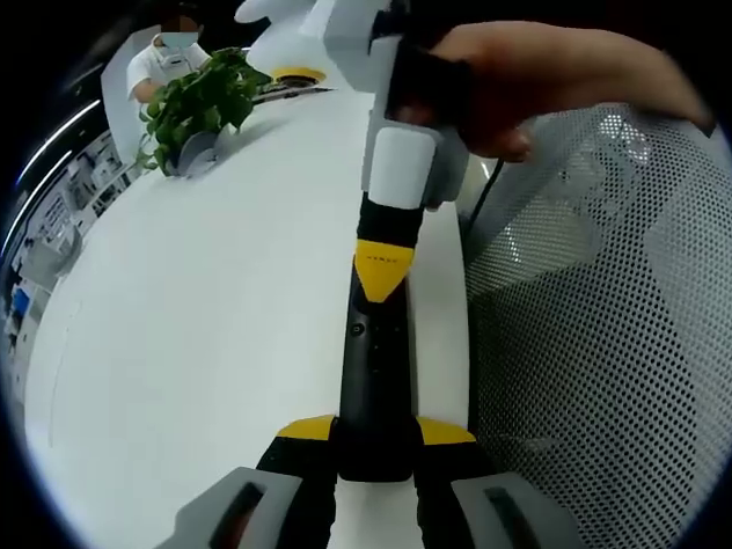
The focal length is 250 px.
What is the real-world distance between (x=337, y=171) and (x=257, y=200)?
0.102 m

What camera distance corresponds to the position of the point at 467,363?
0.434 ft

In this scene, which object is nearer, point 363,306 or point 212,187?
point 363,306

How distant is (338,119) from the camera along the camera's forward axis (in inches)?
17.76

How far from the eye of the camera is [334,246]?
7.92 inches

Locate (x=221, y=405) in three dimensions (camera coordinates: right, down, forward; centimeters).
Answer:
(-9.7, 8.4, 12.4)

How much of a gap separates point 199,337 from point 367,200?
0.164 meters

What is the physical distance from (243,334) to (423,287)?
0.133 meters

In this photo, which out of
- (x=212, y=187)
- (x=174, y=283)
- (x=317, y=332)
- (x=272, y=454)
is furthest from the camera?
(x=212, y=187)

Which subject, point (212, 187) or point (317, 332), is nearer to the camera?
point (317, 332)

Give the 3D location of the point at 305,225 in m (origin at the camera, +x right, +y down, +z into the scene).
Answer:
(-0.057, -0.046, 0.221)

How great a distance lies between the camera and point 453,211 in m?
0.220

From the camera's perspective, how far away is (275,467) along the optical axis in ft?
0.188

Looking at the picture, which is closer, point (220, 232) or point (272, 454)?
point (272, 454)

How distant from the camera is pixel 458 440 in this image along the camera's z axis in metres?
0.072

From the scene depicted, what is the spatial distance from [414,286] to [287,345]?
0.312ft

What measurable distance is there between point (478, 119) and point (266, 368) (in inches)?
6.86

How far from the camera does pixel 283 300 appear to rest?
6.76 inches

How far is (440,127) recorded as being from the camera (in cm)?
7.5

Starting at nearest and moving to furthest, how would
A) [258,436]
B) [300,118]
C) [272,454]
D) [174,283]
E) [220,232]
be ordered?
[272,454] → [258,436] → [174,283] → [220,232] → [300,118]

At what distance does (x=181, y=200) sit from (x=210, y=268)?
213 mm

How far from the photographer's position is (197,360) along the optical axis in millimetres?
144

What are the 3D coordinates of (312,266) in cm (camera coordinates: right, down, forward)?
(-4.2, -0.6, 18.9)
